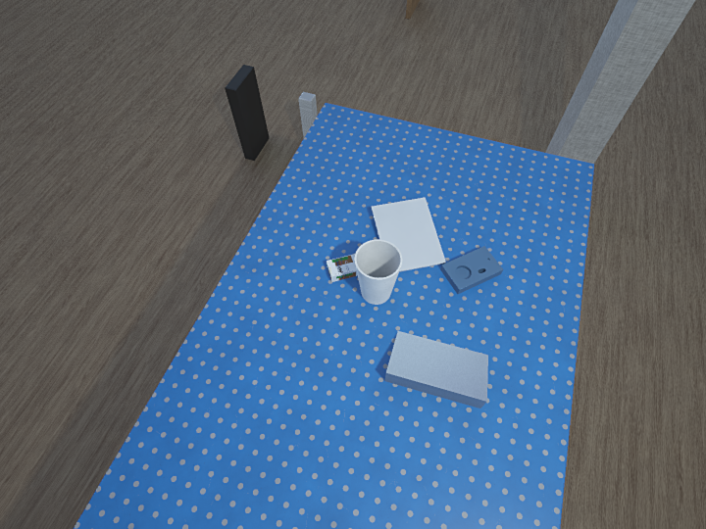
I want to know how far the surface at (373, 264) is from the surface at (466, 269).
Around 182 mm.
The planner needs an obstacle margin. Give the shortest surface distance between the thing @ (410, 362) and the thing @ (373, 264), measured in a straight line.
Around 60 mm.
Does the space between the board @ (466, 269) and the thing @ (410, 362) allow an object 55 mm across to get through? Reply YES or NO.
YES.
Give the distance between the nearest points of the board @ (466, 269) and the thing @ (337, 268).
Around 152 mm.
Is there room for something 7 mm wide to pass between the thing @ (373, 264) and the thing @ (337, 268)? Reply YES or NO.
YES.
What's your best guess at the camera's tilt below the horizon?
Around 58°.
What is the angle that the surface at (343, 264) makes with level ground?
Around 0°.
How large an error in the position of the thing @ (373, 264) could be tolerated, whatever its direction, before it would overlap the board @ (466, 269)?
Around 103 mm.
